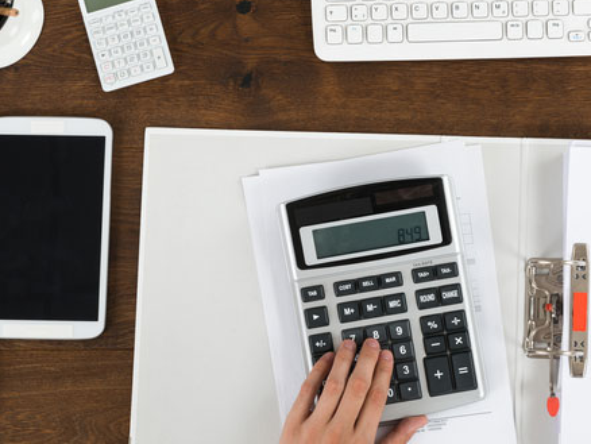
3.3 cm of clearance, enough for the binder metal ring clip @ (x=553, y=312)? (Y/N)
N

What is the maximum extent of the binder metal ring clip @ (x=553, y=312)?
About 15.4 cm

depth of the white calculator @ (x=123, y=23)
About 80.5 cm

Q: distance between the white calculator @ (x=123, y=23) and the binder metal ring clip @ (x=553, y=312)?
About 47.2 cm

